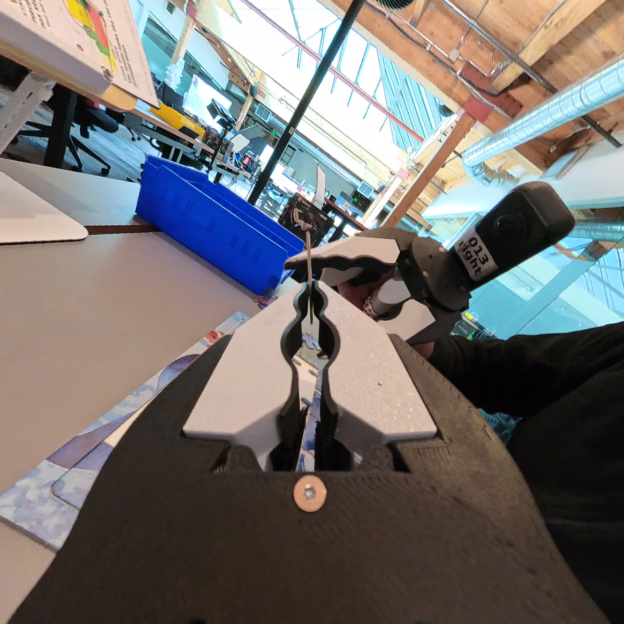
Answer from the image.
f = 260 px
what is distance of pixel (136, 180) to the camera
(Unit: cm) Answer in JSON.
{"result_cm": 288.2}

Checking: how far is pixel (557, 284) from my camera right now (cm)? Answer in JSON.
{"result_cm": 348.1}

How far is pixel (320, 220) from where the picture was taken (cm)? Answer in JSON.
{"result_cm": 177.6}

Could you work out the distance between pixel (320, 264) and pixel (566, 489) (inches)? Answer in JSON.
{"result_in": 13.0}

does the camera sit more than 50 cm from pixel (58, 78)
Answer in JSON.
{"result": false}

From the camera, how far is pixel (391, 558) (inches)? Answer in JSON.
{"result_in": 1.6}

